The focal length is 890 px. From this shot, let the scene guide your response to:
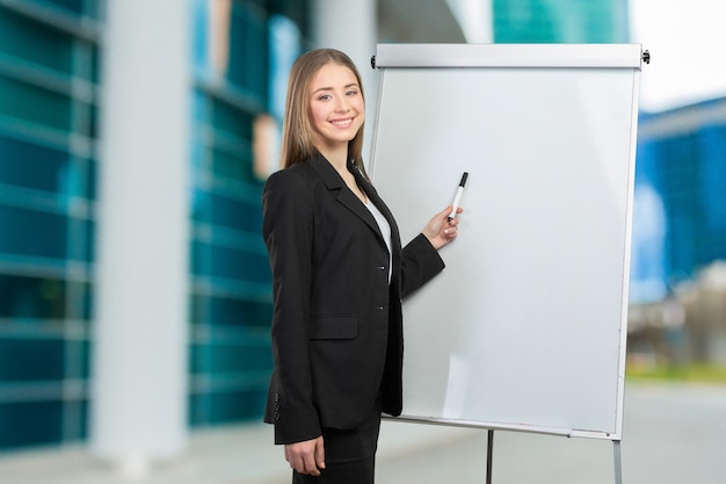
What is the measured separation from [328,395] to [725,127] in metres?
29.4

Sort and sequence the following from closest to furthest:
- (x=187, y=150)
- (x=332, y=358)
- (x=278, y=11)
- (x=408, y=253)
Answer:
(x=332, y=358)
(x=408, y=253)
(x=187, y=150)
(x=278, y=11)

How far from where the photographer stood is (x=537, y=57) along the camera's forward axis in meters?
2.37

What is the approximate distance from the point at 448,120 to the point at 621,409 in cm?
88

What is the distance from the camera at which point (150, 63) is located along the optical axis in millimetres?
7152

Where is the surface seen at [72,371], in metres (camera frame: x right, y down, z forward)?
(-2.93, 1.31, 8.98)

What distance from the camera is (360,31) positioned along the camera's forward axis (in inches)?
435

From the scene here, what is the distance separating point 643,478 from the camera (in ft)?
22.3

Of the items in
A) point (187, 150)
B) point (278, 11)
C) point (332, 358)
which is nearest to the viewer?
point (332, 358)

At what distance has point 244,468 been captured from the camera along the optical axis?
23.9ft

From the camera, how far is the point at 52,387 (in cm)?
877

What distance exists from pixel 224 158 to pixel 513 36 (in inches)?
396

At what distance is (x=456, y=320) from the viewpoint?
7.66 ft

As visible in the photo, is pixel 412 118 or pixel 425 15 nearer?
pixel 412 118

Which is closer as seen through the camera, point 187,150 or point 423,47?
point 423,47

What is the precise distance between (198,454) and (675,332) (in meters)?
27.0

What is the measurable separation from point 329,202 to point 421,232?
0.53 m

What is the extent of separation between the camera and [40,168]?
870 centimetres

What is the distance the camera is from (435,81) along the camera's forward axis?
2445 mm

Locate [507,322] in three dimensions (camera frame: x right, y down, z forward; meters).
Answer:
(0.38, 0.21, 2.32)

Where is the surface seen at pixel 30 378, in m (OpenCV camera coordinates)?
(-3.18, 1.31, 8.51)

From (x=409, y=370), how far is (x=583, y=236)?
57 centimetres

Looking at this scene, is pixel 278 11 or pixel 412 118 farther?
pixel 278 11
